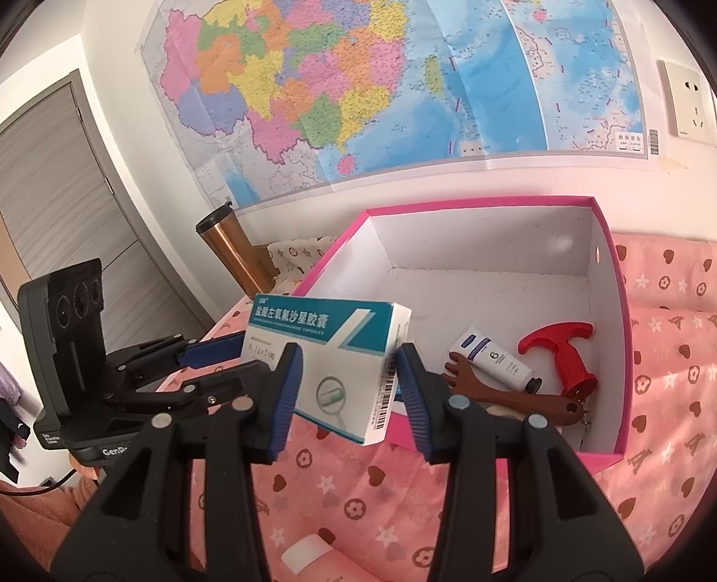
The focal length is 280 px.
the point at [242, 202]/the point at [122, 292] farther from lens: the point at [122, 292]
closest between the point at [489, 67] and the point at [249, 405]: the point at [249, 405]
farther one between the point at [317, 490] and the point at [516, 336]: the point at [516, 336]
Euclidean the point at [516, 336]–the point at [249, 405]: 10.2 inches
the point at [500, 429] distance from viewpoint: 2.7 inches
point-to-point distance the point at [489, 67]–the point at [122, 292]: 61.4 inches
